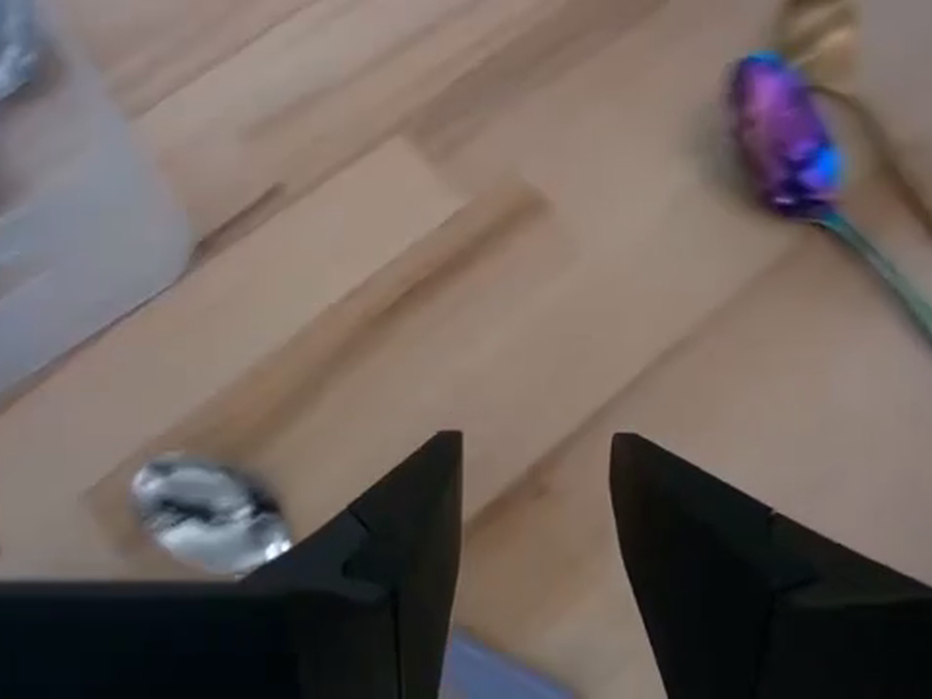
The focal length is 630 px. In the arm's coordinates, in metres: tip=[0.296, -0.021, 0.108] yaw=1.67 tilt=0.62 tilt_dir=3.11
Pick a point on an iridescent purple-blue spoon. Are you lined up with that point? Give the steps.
Iridescent purple-blue spoon: pixel (787, 148)
Going straight down, the gripper lands at: (487, 498)
Offset right in the image ≈ 0.109 m
Offset up in the image ≈ 0.124 m
Image right, in the arm's axes = (cos(yaw), sin(yaw)) = (cos(1.67), sin(1.67)) = (-0.099, 0.995)
Image up, in the arm's axes = (-sin(yaw), cos(yaw)) = (-0.995, -0.099)
Move = offset right × image right + offset up × image up = 0.109 × (-0.099, 0.995) + 0.124 × (-0.995, -0.099) = (-0.134, 0.096) m
Target = tip + move = (0.296, -0.021) + (-0.134, 0.096) = (0.162, 0.075) m
Distance to move = √((-0.134)² + 0.096²) = 0.165 m
Lined up (within 0.02 m)? 0.165 ≥ 0.02, so no
